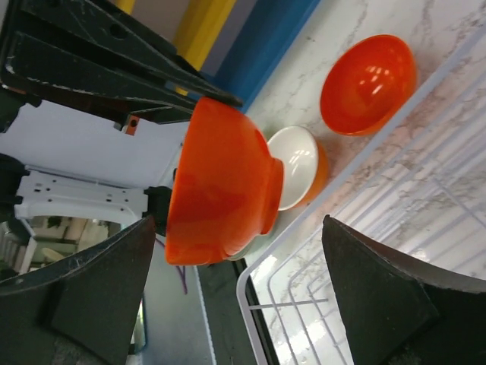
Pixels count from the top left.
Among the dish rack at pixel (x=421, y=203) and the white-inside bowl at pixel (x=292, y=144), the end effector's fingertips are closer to the dish rack.
